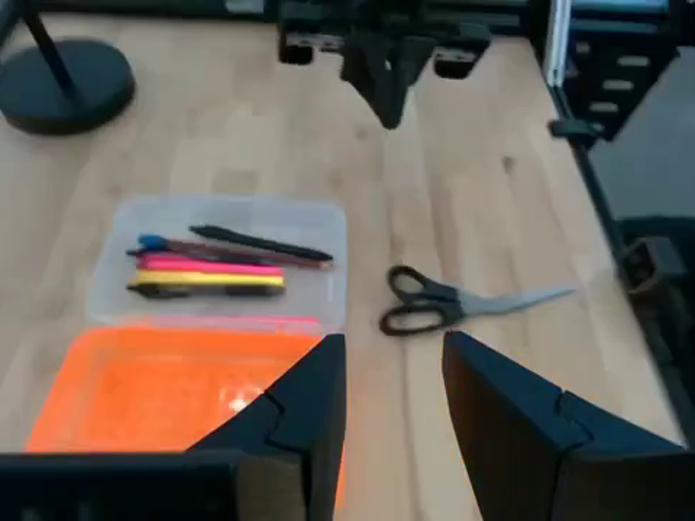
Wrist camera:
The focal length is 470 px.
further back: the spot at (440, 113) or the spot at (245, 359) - the spot at (440, 113)
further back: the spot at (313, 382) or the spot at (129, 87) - the spot at (129, 87)
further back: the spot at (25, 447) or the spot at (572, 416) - the spot at (25, 447)
